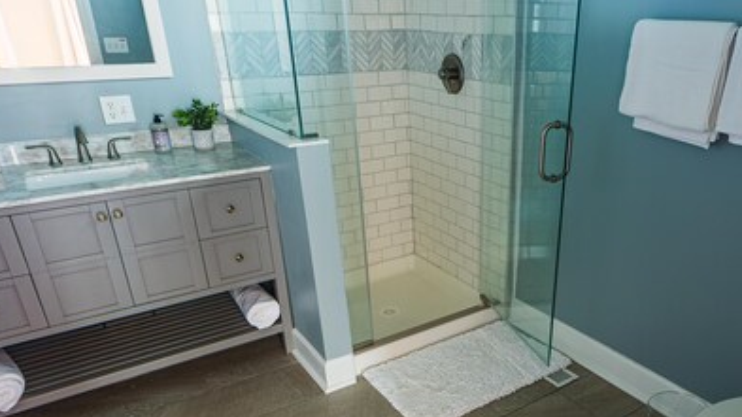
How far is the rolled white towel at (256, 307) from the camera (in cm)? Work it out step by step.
Edge pixels: (247, 286), (270, 327)
Physical size ~ 21.0 cm
Apparent size = sqrt((270 - 247)**2 + (327 - 286)**2) = 47 px
Focal length ~ 570 px
Depth = focal length * physical size / apparent size = 570 * 21.0 / 47 = 254.7 cm
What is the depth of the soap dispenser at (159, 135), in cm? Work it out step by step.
Edge pixels: (156, 113), (163, 152)
Physical size ~ 17.4 cm
Apparent size = sqrt((163 - 156)**2 + (152 - 113)**2) = 40 px
Depth = focal length * physical size / apparent size = 570 * 17.4 / 40 = 247.9 cm
